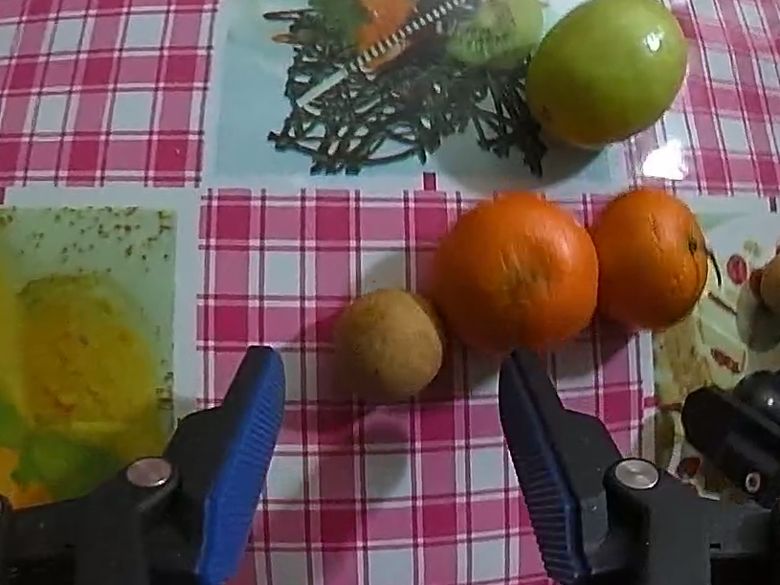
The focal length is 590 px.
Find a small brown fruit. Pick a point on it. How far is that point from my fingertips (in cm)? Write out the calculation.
Where the fingertips would meet: at (385, 359), depth ≈ 13.1 cm
Small brown fruit: at (389, 344), depth ≈ 12.7 cm
Ahead = object depth - fingertip depth = 12.7 - 13.1 = -0.4 cm
Right of the fingertips ≈ 0.1 cm
Down from the fingertips ≈ -0.4 cm
Total distance = √(ahead² + right² + down²) = √((-0.4)² + 0.1² + (-0.4)²) = 0.6 cm
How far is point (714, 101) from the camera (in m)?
0.182
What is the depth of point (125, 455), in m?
0.133
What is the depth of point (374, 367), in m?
0.127
